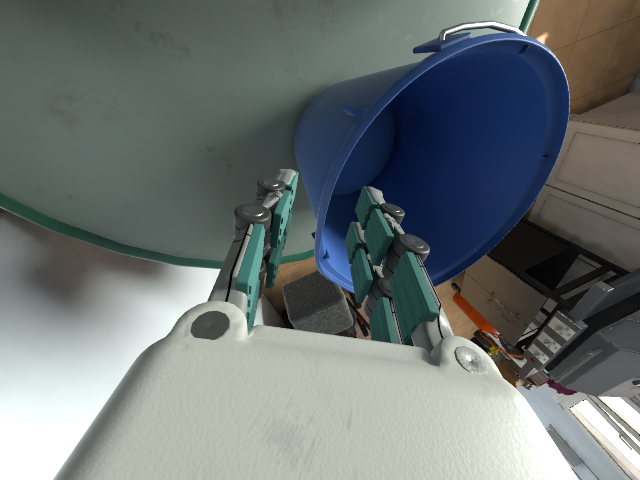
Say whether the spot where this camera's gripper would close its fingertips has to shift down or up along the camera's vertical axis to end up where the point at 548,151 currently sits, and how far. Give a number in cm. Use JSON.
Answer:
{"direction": "up", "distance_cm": 8.8}

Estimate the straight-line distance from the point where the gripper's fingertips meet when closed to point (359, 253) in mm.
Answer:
30

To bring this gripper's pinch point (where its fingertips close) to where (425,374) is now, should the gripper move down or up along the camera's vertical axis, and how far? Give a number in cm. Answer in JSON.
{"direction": "down", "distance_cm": 3.9}

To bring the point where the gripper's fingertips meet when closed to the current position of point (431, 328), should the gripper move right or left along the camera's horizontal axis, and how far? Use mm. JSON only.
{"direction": "right", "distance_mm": 32}

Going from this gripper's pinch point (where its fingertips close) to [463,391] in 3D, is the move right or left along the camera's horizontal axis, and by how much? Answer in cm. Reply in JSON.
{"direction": "right", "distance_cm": 2.7}

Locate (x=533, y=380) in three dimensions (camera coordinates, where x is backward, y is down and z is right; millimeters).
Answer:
(-2811, 1728, 2626)

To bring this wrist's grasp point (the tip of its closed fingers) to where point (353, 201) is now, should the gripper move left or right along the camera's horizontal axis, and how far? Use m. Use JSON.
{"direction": "right", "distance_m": 0.068}

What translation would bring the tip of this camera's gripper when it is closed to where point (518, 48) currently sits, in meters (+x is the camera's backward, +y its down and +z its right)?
(-0.028, -0.138, 0.151)

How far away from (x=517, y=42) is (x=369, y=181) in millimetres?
332

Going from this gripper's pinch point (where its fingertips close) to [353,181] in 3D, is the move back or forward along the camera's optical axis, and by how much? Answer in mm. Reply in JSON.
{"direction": "forward", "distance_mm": 340}

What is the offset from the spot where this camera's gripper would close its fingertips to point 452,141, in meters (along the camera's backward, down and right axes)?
(-0.200, -0.140, 0.200)

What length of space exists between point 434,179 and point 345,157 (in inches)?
11.28

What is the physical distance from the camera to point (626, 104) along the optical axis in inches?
53.39

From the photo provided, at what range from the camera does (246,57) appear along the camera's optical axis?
12.71 inches

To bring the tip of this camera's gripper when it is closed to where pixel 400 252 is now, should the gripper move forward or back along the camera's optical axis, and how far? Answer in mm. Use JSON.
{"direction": "back", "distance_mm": 49}

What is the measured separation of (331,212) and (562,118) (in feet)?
0.99

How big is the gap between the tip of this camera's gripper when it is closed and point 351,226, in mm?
28

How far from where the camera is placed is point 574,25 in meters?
1.18

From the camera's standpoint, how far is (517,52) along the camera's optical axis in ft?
0.59

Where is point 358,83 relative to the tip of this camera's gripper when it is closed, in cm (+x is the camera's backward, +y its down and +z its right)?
(-10.5, -16.3, 4.0)
